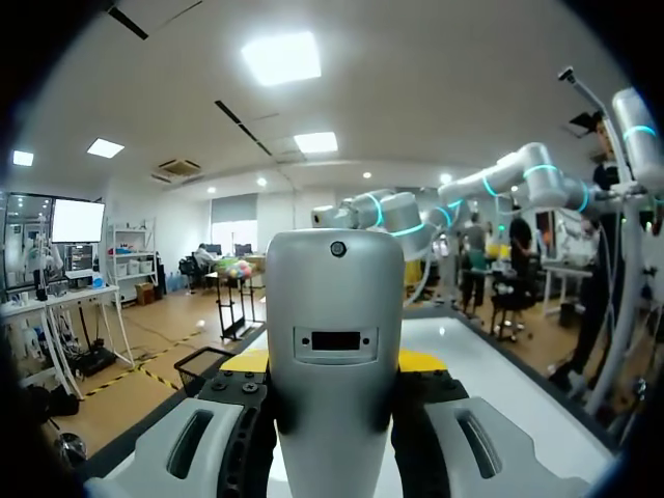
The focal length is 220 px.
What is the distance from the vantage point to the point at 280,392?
0.07 meters

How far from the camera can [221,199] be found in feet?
16.79

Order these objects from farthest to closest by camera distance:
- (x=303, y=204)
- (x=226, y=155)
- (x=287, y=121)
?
(x=303, y=204), (x=226, y=155), (x=287, y=121)

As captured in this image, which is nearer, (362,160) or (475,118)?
(475,118)

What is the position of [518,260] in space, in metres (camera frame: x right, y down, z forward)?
(2.129, 0.050, 1.943)

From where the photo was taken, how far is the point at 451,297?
2.09m

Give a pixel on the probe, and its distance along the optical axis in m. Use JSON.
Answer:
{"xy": [334, 354], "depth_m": 0.070}

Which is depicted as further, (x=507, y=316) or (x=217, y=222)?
(x=217, y=222)

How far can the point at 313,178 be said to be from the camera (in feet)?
14.93

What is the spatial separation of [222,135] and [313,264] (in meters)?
3.33

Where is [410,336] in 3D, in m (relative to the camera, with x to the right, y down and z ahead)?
(0.196, 0.214, 0.540)

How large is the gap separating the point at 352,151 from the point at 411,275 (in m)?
2.36

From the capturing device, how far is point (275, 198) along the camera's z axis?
5.09 metres

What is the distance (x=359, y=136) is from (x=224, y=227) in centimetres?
406.0

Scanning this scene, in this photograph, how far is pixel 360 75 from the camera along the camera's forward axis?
5.180 ft

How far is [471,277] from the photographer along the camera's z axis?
220.9 centimetres

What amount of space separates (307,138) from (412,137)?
156.8 cm

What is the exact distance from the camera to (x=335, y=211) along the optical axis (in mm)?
550
